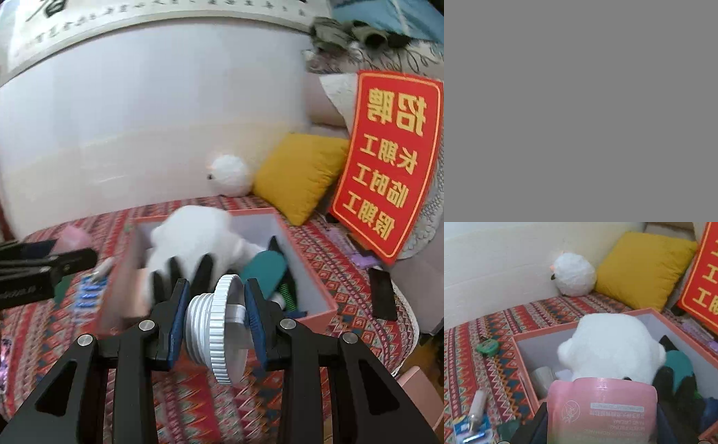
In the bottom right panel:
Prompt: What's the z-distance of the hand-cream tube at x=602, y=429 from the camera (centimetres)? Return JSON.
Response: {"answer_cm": 7.9}

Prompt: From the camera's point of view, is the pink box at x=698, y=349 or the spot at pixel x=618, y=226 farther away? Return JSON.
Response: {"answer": "spot at pixel x=618, y=226"}

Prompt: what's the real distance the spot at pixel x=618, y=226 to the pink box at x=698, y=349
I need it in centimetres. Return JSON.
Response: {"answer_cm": 72.9}

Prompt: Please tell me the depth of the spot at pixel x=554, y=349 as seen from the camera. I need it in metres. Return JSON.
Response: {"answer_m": 0.419}

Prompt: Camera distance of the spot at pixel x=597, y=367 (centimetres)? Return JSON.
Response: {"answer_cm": 27.0}

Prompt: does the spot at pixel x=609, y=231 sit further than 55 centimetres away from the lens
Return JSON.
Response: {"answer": true}

